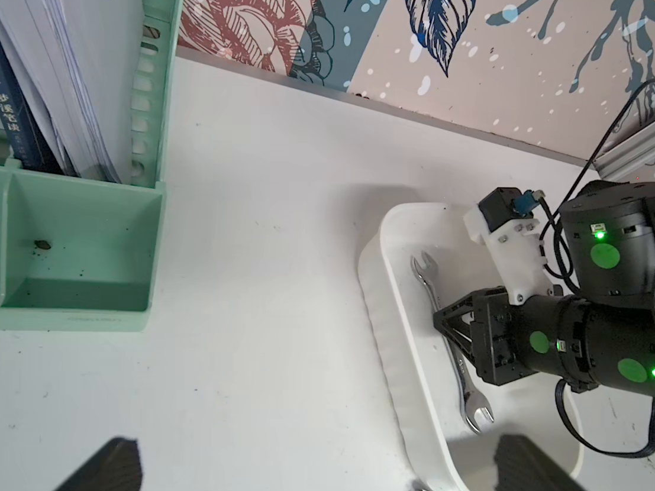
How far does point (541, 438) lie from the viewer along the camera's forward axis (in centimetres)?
37.7

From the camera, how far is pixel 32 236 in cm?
28.0

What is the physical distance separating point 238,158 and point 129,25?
0.15 m

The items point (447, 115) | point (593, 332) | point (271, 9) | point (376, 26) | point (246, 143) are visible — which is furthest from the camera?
point (447, 115)

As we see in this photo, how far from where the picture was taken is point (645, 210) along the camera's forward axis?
8.78 inches

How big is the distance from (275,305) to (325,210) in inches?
4.72

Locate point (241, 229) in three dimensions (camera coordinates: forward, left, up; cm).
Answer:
(37.6, 8.2, 1.5)

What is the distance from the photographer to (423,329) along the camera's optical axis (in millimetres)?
417

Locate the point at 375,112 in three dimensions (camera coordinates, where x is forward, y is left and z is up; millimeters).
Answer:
(539, -65, 172)

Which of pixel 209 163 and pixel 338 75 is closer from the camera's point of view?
pixel 209 163

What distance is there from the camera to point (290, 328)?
14.13 inches

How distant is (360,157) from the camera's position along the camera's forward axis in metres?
0.49

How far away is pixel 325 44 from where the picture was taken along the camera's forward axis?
1.653 feet

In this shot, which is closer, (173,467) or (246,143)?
(173,467)

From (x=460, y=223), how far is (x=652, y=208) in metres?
0.21

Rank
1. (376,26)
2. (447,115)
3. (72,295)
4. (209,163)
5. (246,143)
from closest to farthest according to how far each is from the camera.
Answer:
(72,295)
(209,163)
(246,143)
(376,26)
(447,115)

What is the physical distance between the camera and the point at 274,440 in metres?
0.32

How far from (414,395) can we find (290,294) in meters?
0.13

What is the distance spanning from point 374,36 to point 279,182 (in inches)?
9.42

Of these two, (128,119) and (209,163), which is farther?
(209,163)

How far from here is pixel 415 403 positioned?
313 millimetres

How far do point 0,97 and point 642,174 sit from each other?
3.081 ft

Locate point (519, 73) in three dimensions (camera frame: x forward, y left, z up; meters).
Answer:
(0.600, -0.292, 0.247)
